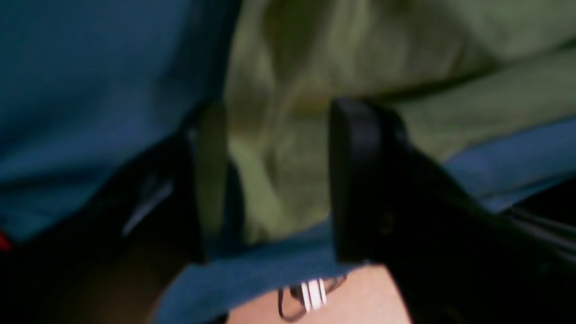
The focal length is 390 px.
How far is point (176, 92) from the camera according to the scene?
0.158 m

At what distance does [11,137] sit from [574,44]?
0.288 metres

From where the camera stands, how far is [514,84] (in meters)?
0.217

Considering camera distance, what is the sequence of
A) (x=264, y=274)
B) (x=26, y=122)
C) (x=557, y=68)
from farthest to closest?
(x=557, y=68) → (x=264, y=274) → (x=26, y=122)

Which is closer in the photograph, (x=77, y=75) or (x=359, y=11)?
(x=77, y=75)

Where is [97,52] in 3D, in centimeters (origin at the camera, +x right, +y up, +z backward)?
(-7.1, 4.1, -14.5)

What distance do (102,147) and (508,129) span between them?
21.0cm

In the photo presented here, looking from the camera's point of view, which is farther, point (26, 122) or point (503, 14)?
point (503, 14)

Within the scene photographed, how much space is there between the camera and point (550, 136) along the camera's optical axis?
9.14 inches

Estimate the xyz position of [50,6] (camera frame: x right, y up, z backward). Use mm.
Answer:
(-84, 56, -138)

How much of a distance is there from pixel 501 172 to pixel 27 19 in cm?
23.8

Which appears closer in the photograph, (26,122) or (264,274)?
(26,122)

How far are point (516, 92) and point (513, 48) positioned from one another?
2.5cm

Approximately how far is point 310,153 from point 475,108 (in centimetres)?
9.7

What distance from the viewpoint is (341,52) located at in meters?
0.180

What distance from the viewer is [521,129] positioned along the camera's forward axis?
224 mm

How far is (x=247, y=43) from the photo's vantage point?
0.164m

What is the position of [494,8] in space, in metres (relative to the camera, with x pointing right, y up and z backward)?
(0.109, 0.081, -0.203)

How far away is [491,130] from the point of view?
8.52 inches

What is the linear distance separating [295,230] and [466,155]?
4.12 inches

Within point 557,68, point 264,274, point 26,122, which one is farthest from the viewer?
point 557,68

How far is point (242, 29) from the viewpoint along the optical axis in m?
0.162

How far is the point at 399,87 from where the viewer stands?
0.628 feet
